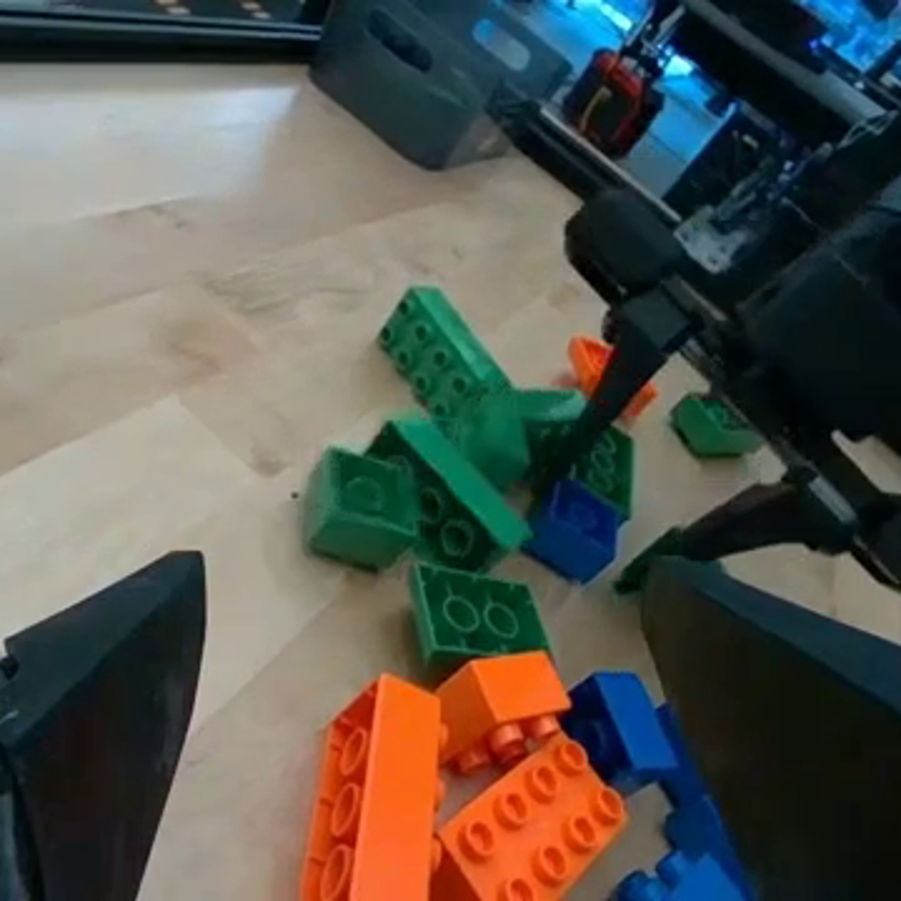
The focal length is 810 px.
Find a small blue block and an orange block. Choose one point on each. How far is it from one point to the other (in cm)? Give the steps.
Small blue block: pixel (576, 524), depth ≈ 33.4 cm
Orange block: pixel (371, 837), depth ≈ 18.5 cm
Offset across the image ≈ 10.7 cm
Depth offset = 33.4 - 18.5 = 14.9 cm
Total distance = √(offset across the image² + depth offset²) = √(10.7² + 14.9²) = 18.3 cm
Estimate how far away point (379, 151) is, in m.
0.56
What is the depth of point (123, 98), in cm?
43.5
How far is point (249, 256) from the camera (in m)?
0.39
